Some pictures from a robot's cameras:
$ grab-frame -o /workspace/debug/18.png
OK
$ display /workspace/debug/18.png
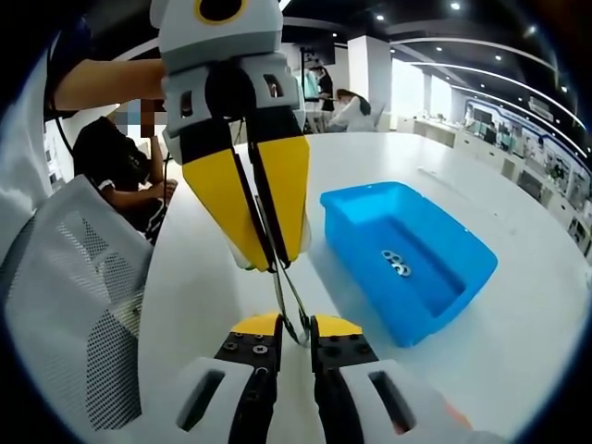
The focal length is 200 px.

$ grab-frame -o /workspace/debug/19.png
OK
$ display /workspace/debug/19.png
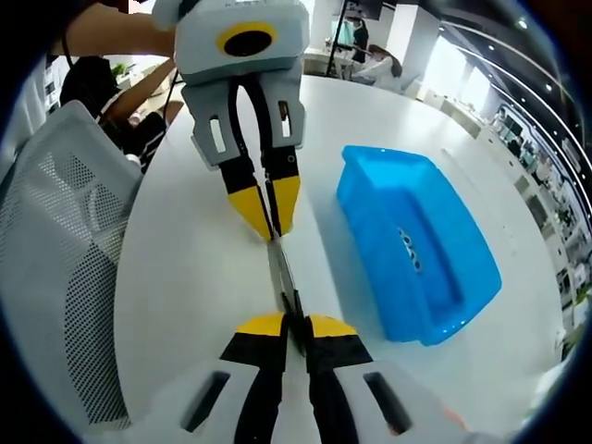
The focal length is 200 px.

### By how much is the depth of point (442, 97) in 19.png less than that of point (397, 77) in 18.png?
1337 millimeters

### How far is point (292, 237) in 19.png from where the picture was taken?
roughly 162 millimeters

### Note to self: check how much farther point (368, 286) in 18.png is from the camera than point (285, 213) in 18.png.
roughly 85 millimeters

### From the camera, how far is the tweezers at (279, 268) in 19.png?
roughly 145 millimeters

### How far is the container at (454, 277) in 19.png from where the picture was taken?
roughly 150 millimeters

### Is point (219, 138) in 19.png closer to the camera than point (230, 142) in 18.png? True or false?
false

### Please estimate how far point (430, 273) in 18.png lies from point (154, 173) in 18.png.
roughly 983 millimeters

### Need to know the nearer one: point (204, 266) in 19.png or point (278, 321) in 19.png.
point (278, 321) in 19.png

